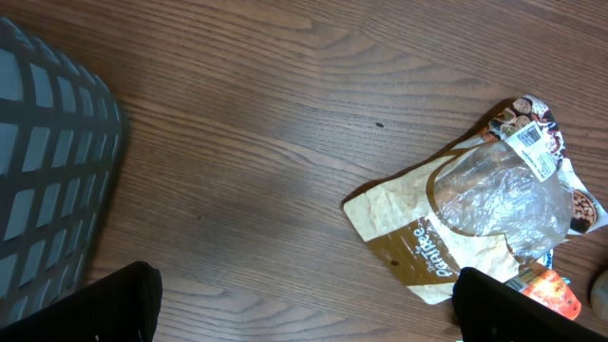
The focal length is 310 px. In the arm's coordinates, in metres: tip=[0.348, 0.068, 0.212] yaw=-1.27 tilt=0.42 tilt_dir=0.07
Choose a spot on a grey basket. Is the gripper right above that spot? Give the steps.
Grey basket: pixel (62, 119)
Where the gripper would land: (282, 193)
Error right in the image ≈ -0.134 m
Error up in the image ≈ 0.059 m
Image right, in the arm's axes = (cos(yaw), sin(yaw)) = (cos(-1.27), sin(-1.27)) = (0.296, -0.955)
Image up, in the arm's axes = (-sin(yaw), cos(yaw)) = (0.955, 0.296)
Move = error right · image right + error up · image up = -0.134 · (0.296, -0.955) + 0.059 · (0.955, 0.296) = (0.017, 0.145) m
Target = tip + move = (0.348, 0.068) + (0.017, 0.145) = (0.365, 0.213) m
Length of the move = √(0.017² + 0.145²) = 0.146 m
Lined up (within 0.02 m)? 0.146 ≥ 0.02, so no
